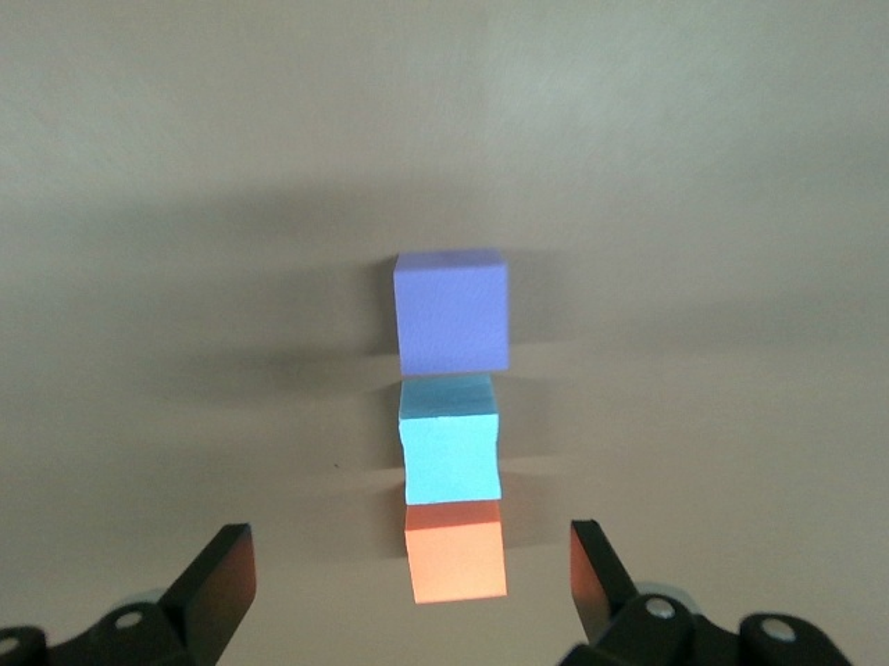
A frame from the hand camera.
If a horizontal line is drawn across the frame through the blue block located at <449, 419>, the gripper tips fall below it.
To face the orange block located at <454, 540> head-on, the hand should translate 2 centimetres to the right and 9 centimetres down.
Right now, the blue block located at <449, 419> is 15 centimetres from the gripper tips.
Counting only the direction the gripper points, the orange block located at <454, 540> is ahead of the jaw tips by 17 centimetres.
